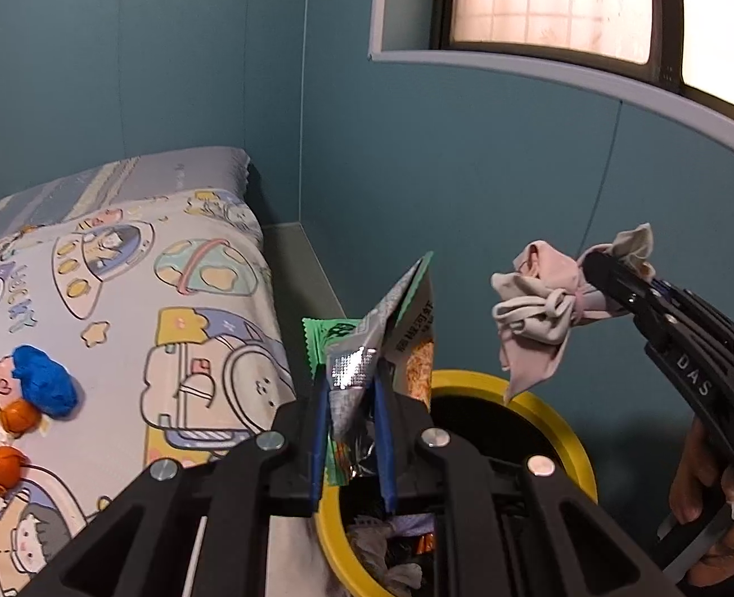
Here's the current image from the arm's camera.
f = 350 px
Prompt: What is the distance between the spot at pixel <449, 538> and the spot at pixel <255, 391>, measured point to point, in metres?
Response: approx. 0.354 m

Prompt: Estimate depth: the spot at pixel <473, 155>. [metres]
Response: approx. 0.482 m

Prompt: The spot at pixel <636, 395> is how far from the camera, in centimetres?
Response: approx. 27.7 cm

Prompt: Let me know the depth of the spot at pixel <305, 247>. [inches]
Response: approx. 63.3 in

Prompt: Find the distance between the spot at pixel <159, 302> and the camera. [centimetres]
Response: approx. 42.8 cm

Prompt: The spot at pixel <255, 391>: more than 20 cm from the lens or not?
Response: yes

